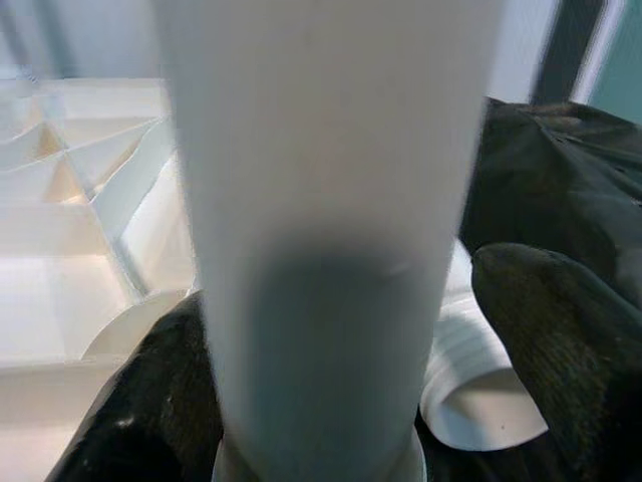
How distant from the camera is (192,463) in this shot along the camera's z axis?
6.2cm

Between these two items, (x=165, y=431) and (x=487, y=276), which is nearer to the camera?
(x=165, y=431)

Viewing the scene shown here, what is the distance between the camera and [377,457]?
67mm

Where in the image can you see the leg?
(321, 231)

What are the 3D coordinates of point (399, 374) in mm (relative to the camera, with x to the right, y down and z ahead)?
(13, 22, 65)

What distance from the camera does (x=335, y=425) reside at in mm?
61

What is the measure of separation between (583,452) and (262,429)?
49 millimetres

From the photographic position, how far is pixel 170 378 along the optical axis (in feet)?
0.203

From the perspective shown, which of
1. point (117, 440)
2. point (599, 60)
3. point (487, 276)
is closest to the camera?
point (117, 440)

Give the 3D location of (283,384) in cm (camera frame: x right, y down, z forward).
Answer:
(-0.6, 2.2, 6.0)

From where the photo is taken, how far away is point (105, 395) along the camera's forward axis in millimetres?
65

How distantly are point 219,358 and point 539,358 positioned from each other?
54 mm

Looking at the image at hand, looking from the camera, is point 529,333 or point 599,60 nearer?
point 529,333

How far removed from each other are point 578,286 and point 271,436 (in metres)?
0.056

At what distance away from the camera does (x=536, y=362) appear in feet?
0.229

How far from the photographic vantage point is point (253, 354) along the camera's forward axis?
61mm

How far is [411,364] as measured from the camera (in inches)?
2.66

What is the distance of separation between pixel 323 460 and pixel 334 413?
0.010 metres
